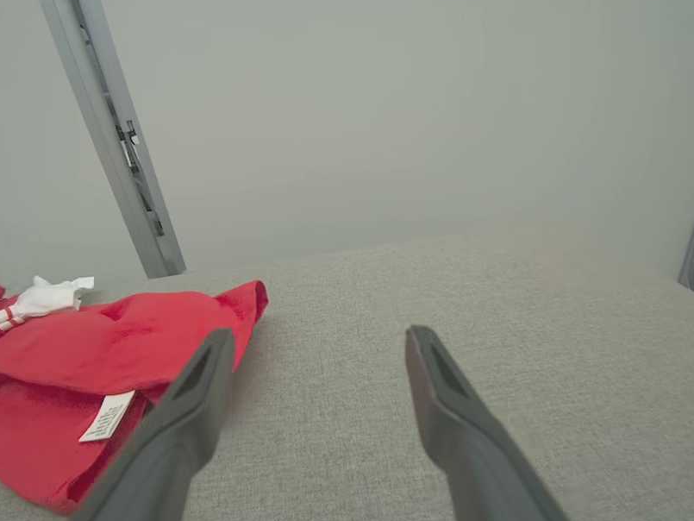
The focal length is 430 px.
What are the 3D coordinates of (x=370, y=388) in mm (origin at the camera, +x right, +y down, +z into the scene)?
(14, 79, 257)

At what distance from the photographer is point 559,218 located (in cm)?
77.4

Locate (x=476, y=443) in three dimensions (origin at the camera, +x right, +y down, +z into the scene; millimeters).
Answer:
(22, 31, 72)

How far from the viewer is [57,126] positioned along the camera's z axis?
2.057ft

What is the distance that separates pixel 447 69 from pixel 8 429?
0.672 metres

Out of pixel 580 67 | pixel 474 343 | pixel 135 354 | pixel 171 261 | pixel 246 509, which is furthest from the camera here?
pixel 171 261

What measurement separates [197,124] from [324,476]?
59.8 cm

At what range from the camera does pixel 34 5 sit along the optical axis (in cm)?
56.5

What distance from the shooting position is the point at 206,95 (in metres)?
0.647

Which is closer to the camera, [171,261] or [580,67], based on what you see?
[580,67]

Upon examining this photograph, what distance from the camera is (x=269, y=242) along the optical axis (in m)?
0.757

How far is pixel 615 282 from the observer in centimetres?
35.8

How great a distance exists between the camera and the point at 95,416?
23.4cm

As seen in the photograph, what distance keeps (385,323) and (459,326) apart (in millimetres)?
53

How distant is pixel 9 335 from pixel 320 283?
0.834 ft

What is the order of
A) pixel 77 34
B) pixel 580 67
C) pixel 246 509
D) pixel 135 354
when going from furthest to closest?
pixel 580 67
pixel 77 34
pixel 135 354
pixel 246 509

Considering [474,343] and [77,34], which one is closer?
[474,343]

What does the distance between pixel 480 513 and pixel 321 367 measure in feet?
0.727

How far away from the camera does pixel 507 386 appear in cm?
25.3

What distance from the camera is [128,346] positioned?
258 mm

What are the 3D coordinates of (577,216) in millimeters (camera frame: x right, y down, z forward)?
(397, -73, 776)

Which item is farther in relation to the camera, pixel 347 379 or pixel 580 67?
pixel 580 67

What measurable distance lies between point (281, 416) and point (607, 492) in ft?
0.543
